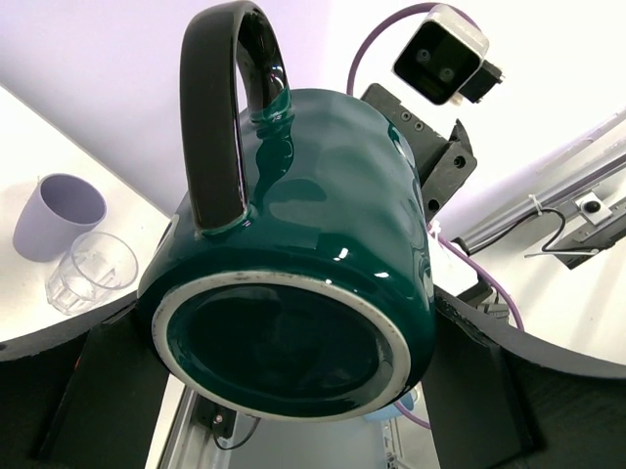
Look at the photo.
(1) Pixel (150, 177) vs pixel (343, 24): is the first one nearer the camera?
Solution: no
(2) How far from pixel (87, 412) is pixel (597, 182), in cm?
Solution: 86.4 cm
(3) What's the z-distance of pixel (316, 349) from the camera, in cm?
Solution: 10.0 cm
(4) What depth does the camera see pixel (304, 147) at, in cm?
Solution: 10.4 cm
